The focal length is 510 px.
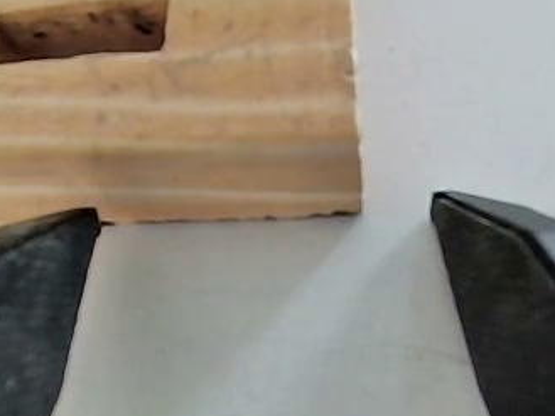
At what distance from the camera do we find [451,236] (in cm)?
8.7

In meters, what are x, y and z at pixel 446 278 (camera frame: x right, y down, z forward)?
(0.031, 0.013, 0.097)

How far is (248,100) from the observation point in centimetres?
8.7

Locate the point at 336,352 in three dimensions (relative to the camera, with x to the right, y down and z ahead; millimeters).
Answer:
(10, 26, 94)

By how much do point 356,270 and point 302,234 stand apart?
0.49 inches

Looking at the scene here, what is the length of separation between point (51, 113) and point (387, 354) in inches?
2.93

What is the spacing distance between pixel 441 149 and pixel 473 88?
1.6cm

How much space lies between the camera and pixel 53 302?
0.246 feet

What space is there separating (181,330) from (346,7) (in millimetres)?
67

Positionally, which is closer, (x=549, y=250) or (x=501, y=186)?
(x=549, y=250)

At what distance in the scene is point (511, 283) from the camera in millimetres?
73

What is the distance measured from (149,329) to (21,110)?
48 mm

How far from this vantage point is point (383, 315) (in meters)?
0.096

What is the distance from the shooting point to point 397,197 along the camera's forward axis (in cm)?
10.4

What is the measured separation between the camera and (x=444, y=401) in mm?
89

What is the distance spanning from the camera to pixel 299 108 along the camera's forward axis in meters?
0.086

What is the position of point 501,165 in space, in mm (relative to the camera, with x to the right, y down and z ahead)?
(44, -8, 105)

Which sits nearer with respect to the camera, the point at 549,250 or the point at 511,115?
the point at 549,250

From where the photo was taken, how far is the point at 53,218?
81 mm

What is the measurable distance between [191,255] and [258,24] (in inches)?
1.84

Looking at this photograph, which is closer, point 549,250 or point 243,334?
point 549,250
